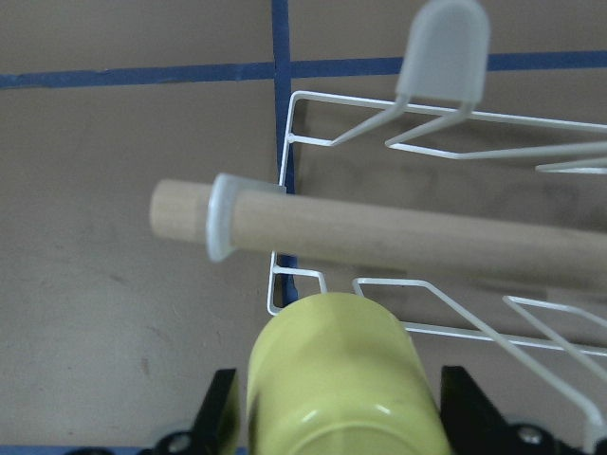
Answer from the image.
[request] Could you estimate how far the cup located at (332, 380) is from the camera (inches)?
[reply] Approximately 5 inches.
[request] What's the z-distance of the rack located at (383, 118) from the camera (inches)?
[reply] Approximately 10 inches.
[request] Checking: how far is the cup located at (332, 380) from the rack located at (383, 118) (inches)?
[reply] Approximately 7 inches.
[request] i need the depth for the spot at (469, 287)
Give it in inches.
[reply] Approximately 10 inches.
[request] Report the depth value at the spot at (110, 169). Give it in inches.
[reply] Approximately 11 inches.
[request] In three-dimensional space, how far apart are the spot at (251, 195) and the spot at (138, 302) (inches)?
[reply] Approximately 8 inches.
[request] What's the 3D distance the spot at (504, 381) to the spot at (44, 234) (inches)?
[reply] Approximately 12 inches.
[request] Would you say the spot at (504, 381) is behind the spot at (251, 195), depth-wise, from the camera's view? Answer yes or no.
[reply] Yes.
